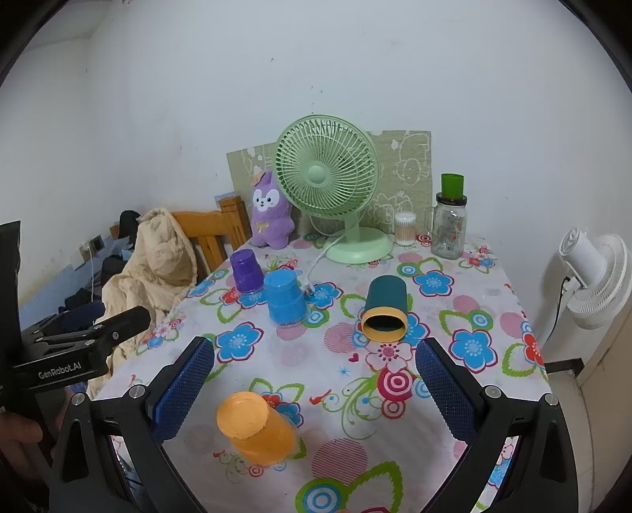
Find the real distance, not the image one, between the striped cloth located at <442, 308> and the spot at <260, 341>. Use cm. Not in view
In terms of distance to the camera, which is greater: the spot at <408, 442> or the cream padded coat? cream padded coat
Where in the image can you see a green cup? <452, 184>
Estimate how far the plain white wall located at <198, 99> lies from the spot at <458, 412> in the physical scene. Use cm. 90.3
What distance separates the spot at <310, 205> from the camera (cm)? 47.8
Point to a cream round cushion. Can't see any cream round cushion
